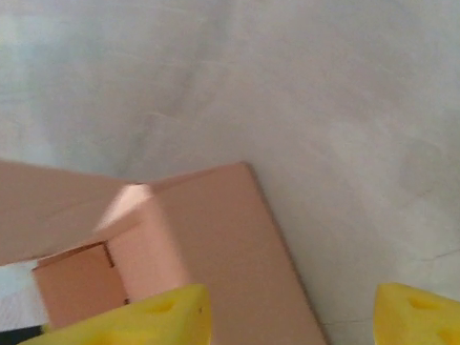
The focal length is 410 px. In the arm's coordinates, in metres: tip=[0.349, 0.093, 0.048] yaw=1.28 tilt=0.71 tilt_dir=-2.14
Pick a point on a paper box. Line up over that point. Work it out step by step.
Paper box: at (122, 242)
Where the gripper would land: (374, 241)
Gap right in the image ≈ -0.156 m
Gap up in the image ≈ -0.053 m
Image right, in the arm's axes = (cos(yaw), sin(yaw)) = (cos(1.28), sin(1.28)) = (0.287, 0.958)
Image up, in the arm's axes = (-sin(yaw), cos(yaw)) = (-0.958, 0.287)
Move = gap right × image right + gap up × image up = -0.156 × (0.287, 0.958) + (-0.053) × (-0.958, 0.287) = (0.006, -0.165) m
New position = tip + move = (0.349, 0.093) + (0.006, -0.165) = (0.355, -0.072) m
Distance to move = √(0.006² + (-0.165)²) = 0.165 m
Lined up to begin with (within 0.02 m)? 0.165 ≥ 0.02, so no
